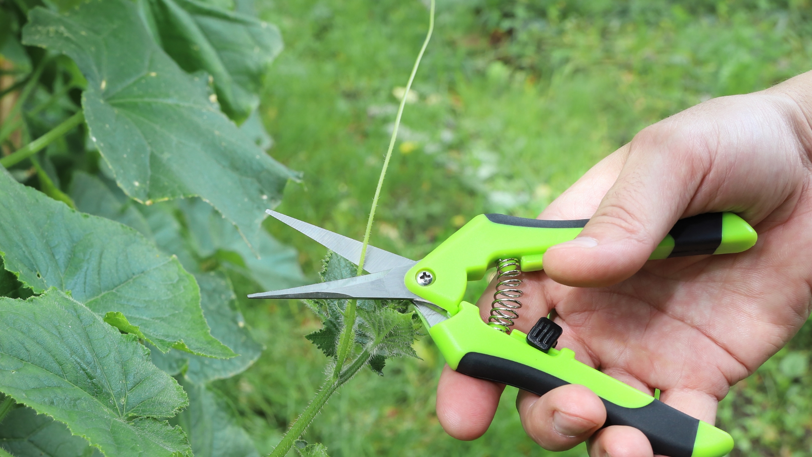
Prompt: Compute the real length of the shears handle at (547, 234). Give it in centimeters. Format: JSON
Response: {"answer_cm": 12}

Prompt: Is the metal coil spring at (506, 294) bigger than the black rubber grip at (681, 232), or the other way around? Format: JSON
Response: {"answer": "black rubber grip"}

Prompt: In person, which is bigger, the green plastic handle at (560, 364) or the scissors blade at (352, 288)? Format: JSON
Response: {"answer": "green plastic handle"}

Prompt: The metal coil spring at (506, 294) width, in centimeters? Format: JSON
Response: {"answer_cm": 1}

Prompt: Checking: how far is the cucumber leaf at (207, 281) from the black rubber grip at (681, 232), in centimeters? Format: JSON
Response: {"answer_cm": 18}

